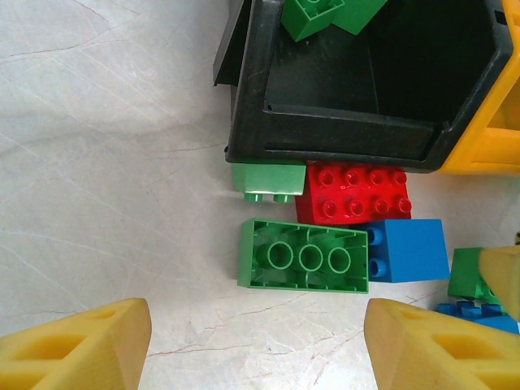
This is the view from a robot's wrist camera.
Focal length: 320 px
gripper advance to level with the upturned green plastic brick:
63 millimetres
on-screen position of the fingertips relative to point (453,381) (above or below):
above
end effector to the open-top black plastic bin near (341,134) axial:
76 millimetres
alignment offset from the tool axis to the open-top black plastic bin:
right by 39 millimetres / up by 33 millimetres
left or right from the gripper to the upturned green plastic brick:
right
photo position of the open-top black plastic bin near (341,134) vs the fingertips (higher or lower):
higher
